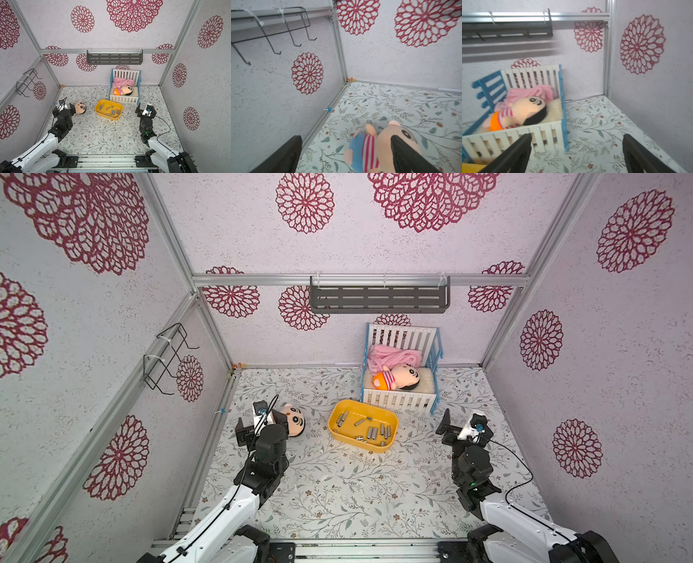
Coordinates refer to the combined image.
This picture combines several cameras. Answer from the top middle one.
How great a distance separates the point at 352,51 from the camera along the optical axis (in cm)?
57.1

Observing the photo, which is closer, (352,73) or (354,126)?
(354,126)

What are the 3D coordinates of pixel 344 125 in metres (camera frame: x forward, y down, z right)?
(0.376, 0.142, -0.009)

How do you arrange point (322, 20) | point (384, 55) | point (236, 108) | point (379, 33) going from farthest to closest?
point (384, 55), point (379, 33), point (322, 20), point (236, 108)

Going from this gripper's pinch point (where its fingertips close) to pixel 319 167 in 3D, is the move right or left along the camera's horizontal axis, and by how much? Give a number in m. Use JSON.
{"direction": "left", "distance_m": 0.078}

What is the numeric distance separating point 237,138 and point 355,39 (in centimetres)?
56.3

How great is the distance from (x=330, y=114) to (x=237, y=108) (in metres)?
0.288

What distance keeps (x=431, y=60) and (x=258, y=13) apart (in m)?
0.616

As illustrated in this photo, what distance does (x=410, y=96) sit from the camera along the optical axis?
43.4cm

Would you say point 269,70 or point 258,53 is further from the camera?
point 269,70

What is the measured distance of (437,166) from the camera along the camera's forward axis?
0.789 feet

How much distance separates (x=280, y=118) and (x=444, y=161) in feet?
1.605

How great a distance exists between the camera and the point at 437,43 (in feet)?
1.269

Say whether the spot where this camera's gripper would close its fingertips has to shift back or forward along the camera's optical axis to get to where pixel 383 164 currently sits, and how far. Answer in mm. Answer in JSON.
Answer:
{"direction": "forward", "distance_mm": 109}

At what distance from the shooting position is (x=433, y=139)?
28.7 cm

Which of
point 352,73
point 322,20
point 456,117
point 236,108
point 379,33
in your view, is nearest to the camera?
point 236,108

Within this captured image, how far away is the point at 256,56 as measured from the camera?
254 mm

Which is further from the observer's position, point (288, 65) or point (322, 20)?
point (322, 20)

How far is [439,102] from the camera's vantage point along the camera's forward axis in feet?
1.250

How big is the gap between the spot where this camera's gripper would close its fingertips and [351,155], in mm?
173

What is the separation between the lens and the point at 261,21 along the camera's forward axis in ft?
0.782

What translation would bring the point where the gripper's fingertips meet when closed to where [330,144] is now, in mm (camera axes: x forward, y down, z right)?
(232, 133, -56)

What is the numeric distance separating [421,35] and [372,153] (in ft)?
1.510

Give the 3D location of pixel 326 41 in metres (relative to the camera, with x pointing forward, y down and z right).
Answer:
(0.465, -0.201, -0.096)

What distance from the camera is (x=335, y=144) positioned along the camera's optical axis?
1.070 feet

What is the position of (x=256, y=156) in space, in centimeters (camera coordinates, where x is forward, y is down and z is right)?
(28.8, 19.2, -26.2)

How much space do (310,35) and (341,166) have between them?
436mm
